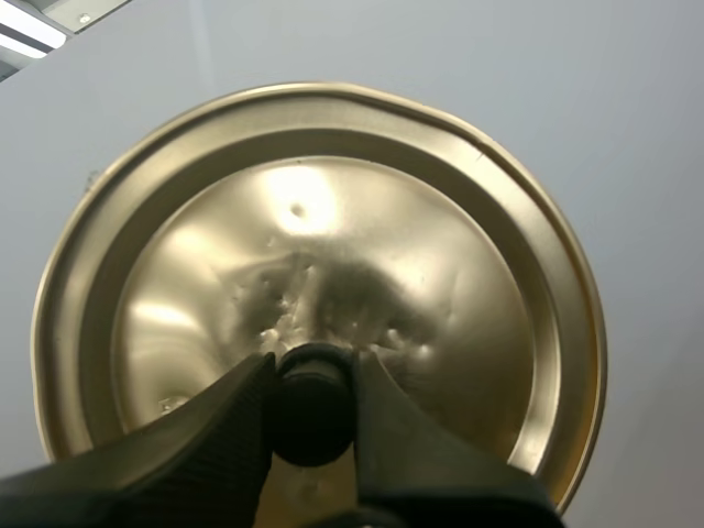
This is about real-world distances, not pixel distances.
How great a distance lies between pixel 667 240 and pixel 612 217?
65 mm

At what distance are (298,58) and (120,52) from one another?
0.120 m

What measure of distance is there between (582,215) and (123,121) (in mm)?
368

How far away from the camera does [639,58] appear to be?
1.127 ft

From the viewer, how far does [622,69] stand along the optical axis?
343mm

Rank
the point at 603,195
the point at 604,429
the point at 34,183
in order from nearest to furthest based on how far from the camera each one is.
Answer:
the point at 34,183 < the point at 603,195 < the point at 604,429

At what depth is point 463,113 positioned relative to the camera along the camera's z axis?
333 mm

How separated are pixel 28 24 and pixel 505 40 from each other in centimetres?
86.0

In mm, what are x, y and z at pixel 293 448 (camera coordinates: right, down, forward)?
(-16, 47, 105)

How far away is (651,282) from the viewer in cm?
39.7

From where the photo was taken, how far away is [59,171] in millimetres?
297

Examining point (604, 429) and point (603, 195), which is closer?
point (603, 195)

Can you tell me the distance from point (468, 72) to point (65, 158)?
0.979ft

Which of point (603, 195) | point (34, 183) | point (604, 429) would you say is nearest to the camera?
point (34, 183)

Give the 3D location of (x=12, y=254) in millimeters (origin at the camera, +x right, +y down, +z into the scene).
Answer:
(-247, -2, 305)

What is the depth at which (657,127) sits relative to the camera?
360mm

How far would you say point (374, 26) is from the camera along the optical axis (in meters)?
0.310

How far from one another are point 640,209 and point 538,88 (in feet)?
0.481

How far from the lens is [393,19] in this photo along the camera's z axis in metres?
0.311

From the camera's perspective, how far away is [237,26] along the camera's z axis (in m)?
0.296

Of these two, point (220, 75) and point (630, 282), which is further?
point (630, 282)

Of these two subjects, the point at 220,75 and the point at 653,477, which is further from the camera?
the point at 653,477

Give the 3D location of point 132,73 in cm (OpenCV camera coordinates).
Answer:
(-15.4, -12.7, 29.1)
